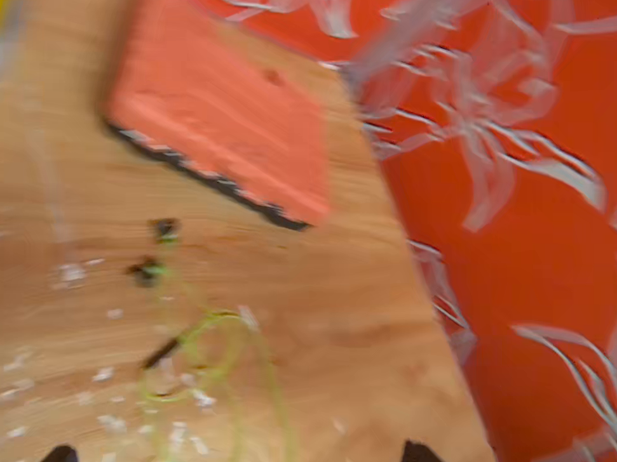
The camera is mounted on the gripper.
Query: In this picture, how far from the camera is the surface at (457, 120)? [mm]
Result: 781
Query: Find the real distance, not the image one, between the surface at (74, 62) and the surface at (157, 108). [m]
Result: 0.109
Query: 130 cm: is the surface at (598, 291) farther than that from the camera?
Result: No
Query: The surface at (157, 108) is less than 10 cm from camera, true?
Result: No
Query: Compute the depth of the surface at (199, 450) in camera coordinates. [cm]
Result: 32.2
